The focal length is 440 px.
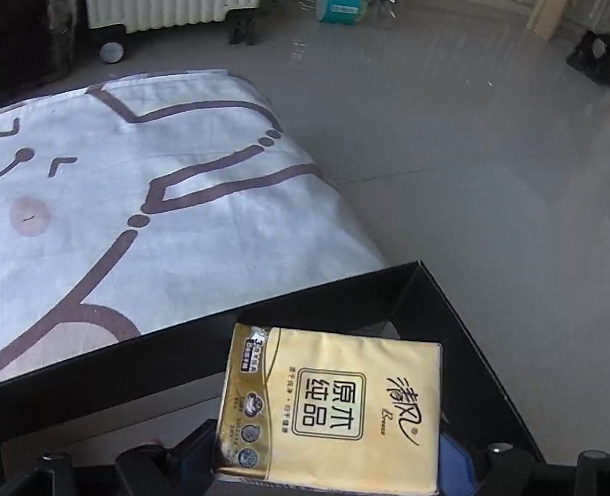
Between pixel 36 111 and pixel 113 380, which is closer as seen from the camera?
pixel 113 380

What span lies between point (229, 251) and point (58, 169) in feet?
0.517

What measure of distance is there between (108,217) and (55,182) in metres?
0.065

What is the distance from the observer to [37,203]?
0.859ft

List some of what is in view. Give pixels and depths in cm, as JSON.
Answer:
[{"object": "bear-printed cloth", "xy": [35, 204], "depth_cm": 26.1}, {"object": "open black box", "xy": [187, 362], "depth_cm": 15.8}, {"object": "yellow tissue pack", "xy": [332, 414], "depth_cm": 11.5}]

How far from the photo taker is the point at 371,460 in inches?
4.23

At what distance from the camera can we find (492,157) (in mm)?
702

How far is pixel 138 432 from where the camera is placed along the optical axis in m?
0.172

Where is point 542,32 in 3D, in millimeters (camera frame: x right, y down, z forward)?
(941, -938, 1448)

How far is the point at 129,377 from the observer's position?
0.484ft

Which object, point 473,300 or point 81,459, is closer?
point 81,459

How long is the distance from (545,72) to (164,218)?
1.310 meters

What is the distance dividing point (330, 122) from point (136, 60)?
0.417 metres

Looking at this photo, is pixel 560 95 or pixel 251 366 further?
pixel 560 95

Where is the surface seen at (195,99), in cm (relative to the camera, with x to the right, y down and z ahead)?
(-9.5, -13.2, 35.8)

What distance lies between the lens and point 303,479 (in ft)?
0.349

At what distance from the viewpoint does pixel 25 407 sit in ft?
0.418

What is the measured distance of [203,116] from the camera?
13.52 inches
